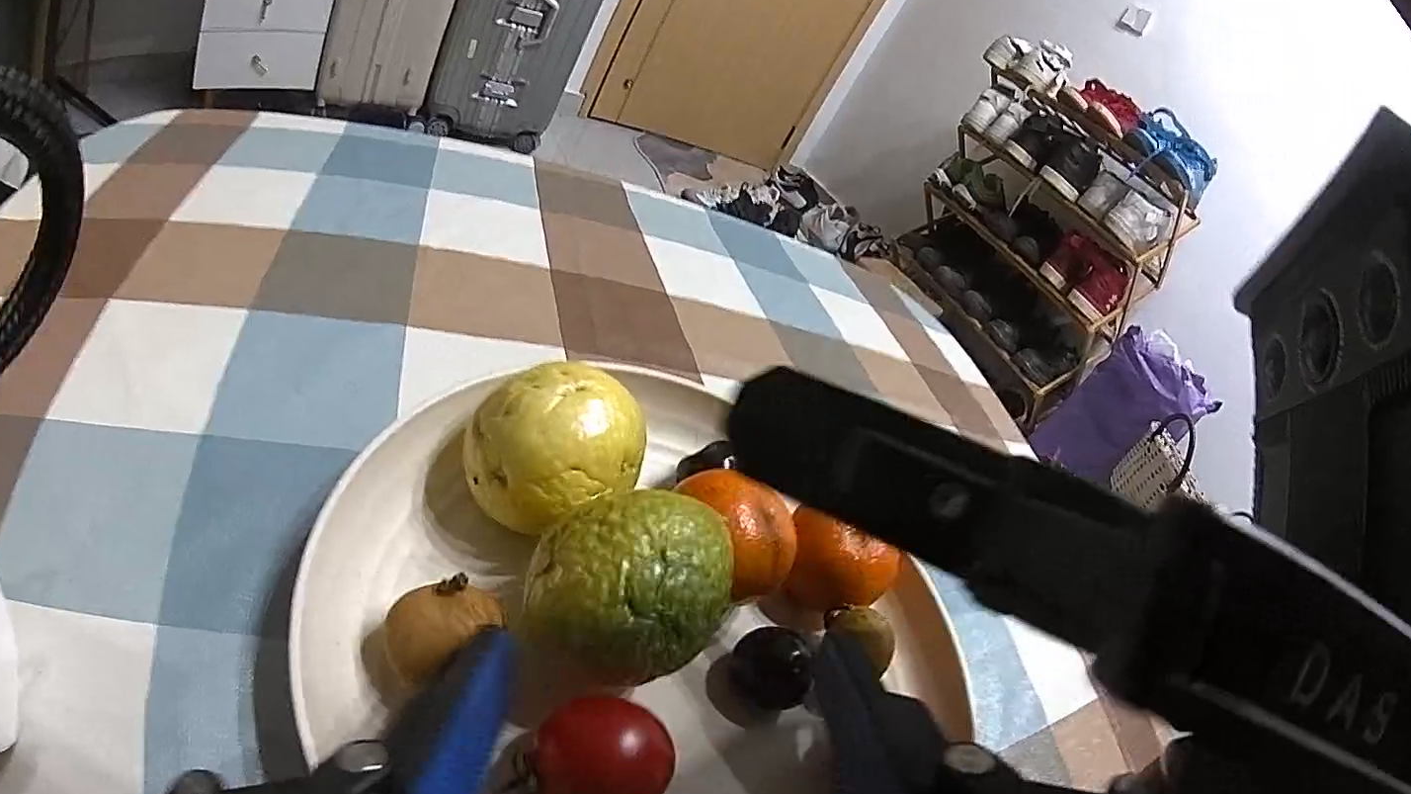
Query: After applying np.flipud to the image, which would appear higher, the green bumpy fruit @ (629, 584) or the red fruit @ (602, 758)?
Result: The red fruit
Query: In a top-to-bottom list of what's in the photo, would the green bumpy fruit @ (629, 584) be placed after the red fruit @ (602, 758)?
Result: No
